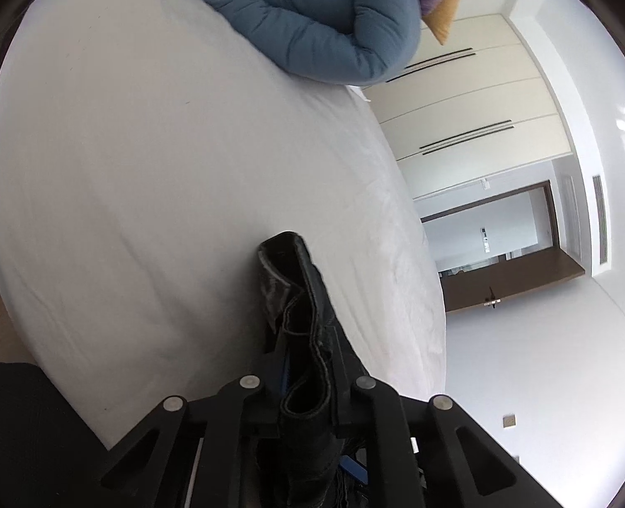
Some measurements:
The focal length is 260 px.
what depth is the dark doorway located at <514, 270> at That's 196.2 centimetres.
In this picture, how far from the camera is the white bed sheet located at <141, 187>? 14.8 centimetres from the camera.
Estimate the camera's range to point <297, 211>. Close to 32.3 centimetres.
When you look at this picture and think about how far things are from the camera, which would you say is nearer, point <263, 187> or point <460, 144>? I'd say point <263, 187>.
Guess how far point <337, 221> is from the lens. That's 43.0 centimetres.
